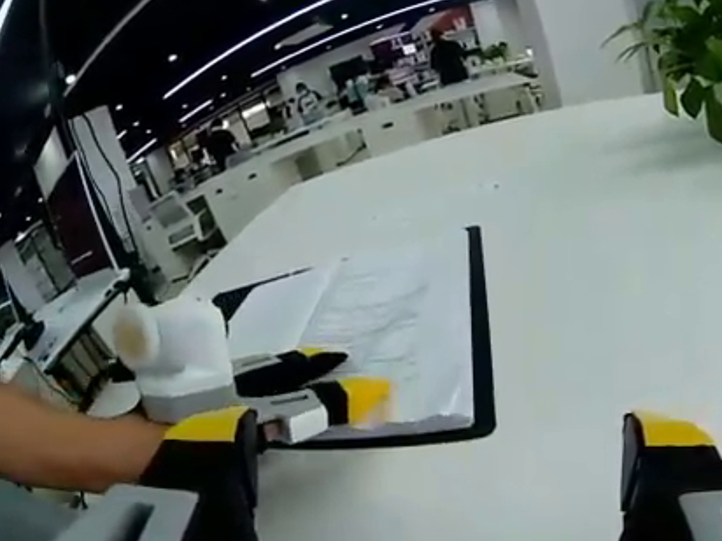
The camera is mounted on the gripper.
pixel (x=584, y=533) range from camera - 13.4 cm
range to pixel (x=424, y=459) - 22.8 cm
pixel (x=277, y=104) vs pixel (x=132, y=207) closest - Pixel (x=132, y=207)
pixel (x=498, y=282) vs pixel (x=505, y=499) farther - Pixel (x=498, y=282)
